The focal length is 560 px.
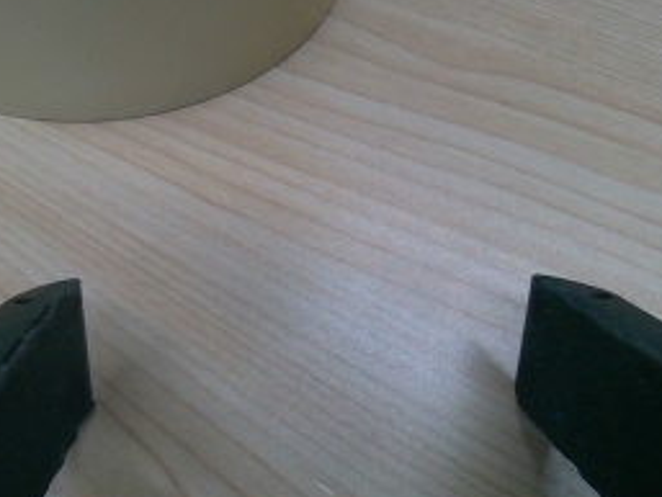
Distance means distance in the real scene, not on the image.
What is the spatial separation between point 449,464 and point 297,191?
0.206 feet

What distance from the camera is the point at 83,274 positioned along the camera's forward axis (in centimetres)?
10.8

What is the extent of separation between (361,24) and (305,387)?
102mm

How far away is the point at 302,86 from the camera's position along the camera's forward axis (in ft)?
0.464

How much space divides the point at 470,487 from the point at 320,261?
0.162 ft

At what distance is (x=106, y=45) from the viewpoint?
0.112 meters

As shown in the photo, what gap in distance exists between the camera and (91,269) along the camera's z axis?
10.9 cm

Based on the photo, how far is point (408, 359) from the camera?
10.7 centimetres

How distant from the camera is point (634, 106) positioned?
14.9 cm

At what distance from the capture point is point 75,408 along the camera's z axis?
0.086 metres

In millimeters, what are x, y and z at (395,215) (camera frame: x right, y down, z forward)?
(13, -7, 124)

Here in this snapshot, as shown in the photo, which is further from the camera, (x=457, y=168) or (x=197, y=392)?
(x=457, y=168)

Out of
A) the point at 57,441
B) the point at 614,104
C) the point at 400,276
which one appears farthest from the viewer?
the point at 614,104

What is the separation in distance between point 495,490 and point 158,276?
7.3 cm

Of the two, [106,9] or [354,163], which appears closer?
[106,9]

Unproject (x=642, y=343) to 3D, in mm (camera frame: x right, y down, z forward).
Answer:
(36, 11, 70)

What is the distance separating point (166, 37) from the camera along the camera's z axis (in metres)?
0.116

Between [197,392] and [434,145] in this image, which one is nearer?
[197,392]

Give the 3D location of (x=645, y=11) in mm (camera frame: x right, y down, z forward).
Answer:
(86, -65, 169)

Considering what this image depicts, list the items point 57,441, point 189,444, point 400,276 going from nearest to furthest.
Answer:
point 57,441
point 189,444
point 400,276

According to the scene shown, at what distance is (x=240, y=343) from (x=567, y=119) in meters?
0.097

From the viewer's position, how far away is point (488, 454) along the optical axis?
0.100m
